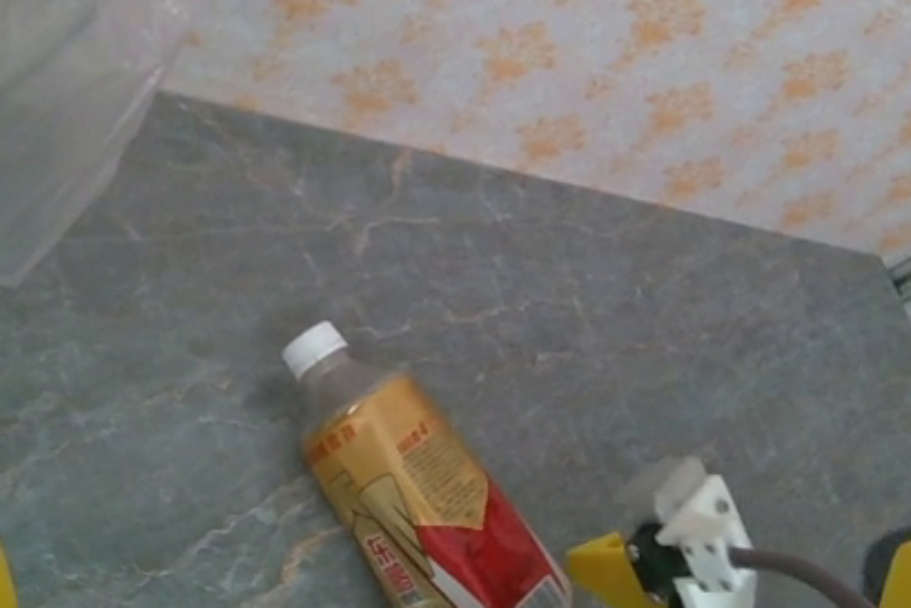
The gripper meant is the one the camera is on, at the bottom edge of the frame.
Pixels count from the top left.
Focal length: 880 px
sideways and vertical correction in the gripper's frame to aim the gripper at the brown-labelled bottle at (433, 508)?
It's 0.6 cm to the left and 20.3 cm down in the gripper's frame.
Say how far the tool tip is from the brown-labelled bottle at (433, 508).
31.2 cm away.
